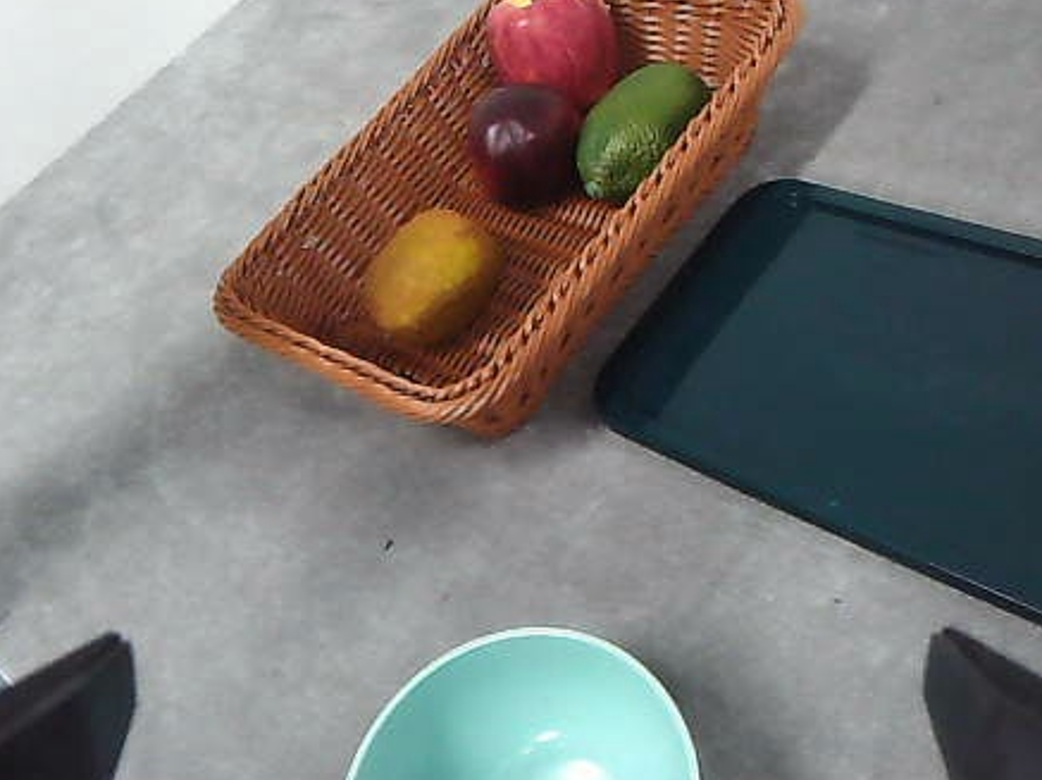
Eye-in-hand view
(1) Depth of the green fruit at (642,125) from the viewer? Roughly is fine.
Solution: approx. 0.51 m
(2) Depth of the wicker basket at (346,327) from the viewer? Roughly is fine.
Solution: approx. 0.57 m
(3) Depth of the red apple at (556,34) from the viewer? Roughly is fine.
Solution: approx. 0.56 m
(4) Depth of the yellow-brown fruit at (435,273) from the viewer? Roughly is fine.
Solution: approx. 0.50 m
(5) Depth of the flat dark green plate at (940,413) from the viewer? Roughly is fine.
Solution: approx. 0.43 m
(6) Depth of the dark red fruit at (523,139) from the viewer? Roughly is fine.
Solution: approx. 0.53 m
